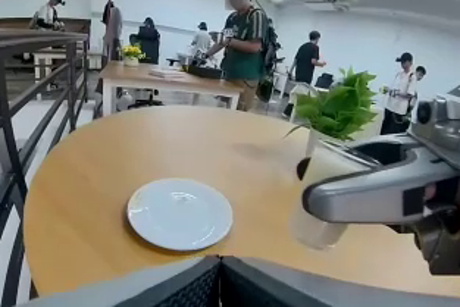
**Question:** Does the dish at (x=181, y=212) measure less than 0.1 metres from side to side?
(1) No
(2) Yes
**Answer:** (1) No

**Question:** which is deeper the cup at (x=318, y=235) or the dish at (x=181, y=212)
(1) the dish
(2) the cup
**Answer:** (1) the dish

